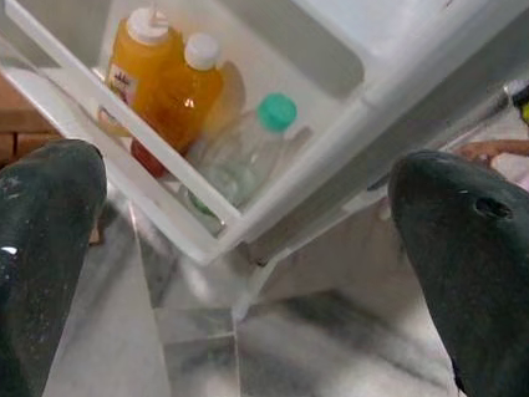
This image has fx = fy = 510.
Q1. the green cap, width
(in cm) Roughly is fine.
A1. 3 cm, roughly.

